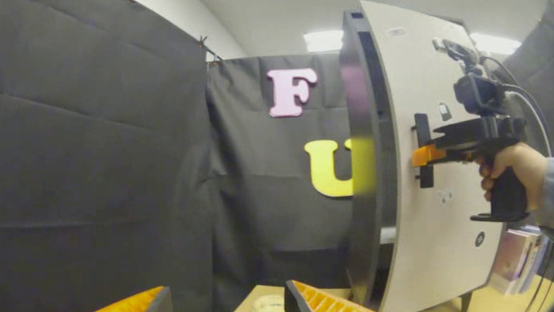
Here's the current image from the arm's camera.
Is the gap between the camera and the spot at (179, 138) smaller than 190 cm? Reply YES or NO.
YES

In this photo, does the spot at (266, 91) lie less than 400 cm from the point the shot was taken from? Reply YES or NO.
YES

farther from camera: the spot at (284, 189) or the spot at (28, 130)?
the spot at (284, 189)

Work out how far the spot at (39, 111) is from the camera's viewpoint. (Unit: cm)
46 cm

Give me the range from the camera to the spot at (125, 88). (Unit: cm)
81 cm

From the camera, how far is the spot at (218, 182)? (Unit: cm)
129 cm

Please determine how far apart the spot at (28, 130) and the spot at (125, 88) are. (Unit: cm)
45 cm

